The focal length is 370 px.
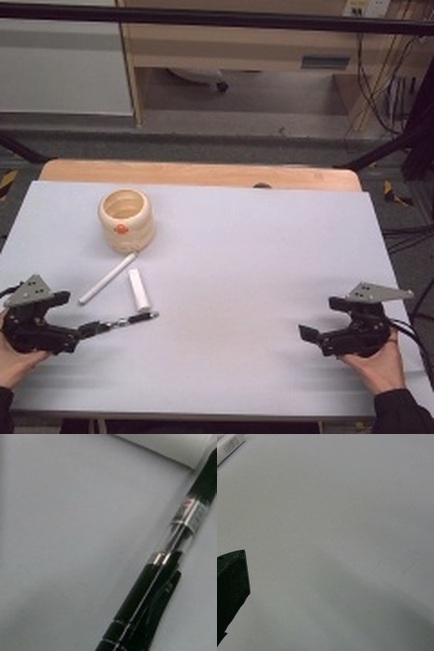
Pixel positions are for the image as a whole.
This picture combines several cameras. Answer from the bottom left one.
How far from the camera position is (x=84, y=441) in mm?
185

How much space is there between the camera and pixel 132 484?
0.583 feet

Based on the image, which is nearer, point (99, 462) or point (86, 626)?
point (86, 626)

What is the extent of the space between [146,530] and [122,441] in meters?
0.053

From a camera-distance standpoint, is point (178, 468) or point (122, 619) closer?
point (122, 619)

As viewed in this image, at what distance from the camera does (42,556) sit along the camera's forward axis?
0.493 feet

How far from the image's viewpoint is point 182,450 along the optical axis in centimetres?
17.7

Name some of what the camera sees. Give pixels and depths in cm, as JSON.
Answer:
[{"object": "black pen", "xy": [166, 571], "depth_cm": 14.9}]

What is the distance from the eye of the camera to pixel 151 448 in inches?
7.19

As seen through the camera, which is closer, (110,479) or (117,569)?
(117,569)

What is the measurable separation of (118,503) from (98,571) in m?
0.036

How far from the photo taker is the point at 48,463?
17.4cm

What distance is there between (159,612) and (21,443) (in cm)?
10.3

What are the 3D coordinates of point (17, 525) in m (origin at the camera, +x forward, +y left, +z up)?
(0.155, 0.039, 0.007)

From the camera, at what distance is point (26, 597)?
0.462 ft

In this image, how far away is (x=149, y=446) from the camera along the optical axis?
18.3cm

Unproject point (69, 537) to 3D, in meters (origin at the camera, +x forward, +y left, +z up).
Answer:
(0.157, 0.017, 0.002)

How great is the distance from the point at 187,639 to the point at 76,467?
0.297 feet
